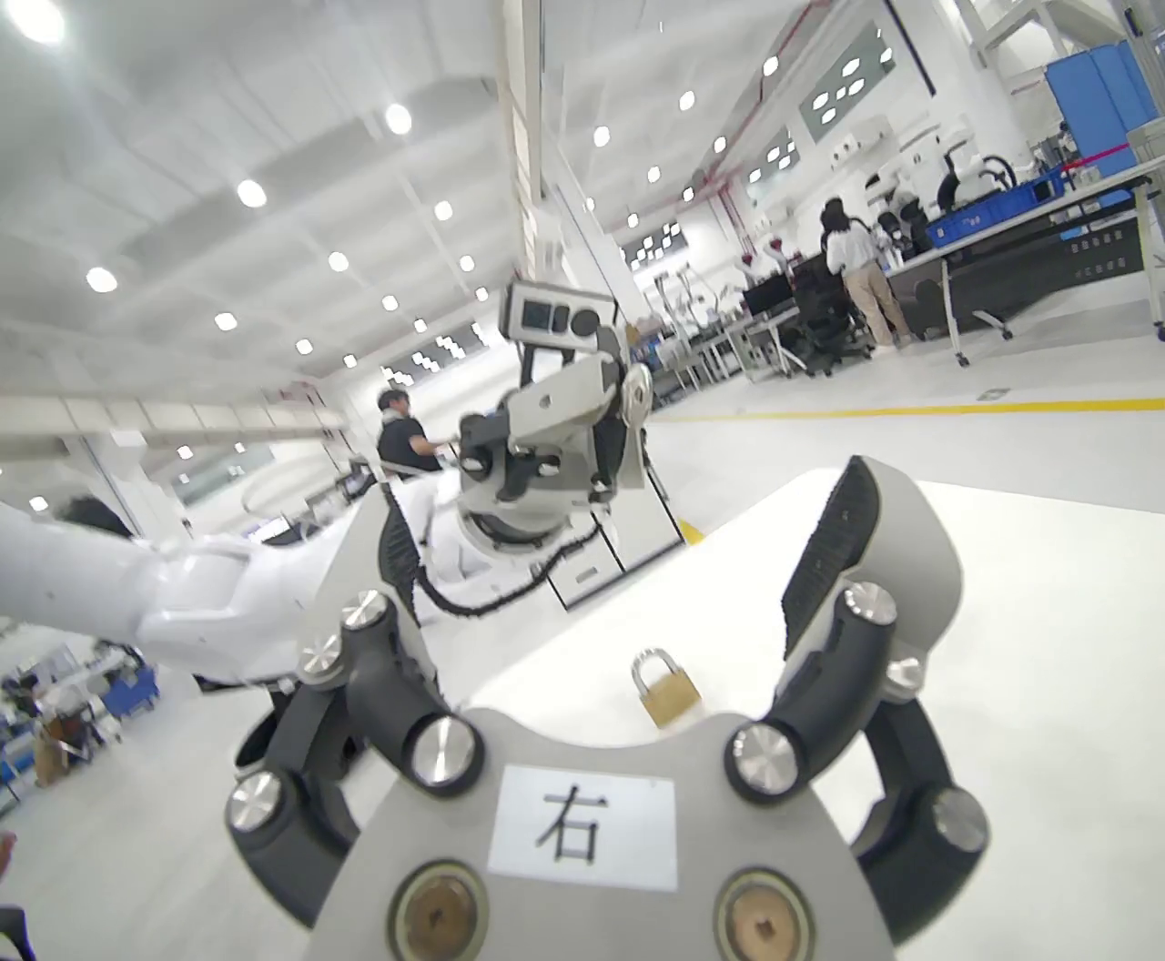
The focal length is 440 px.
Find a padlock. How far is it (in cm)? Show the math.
Position in the image: (673, 695)
Opposite edges: (641, 697), (682, 670)
Size in the image = √((682 - 641)² + (697 - 670)²) = 49 px
True size ≈ 4.3 cm
Distance = focal length · true size / size in the image = 440 · 4.3 / 49 = 38.6 cm
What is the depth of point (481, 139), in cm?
430.4
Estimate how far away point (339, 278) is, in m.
5.110
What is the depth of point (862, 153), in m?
5.294
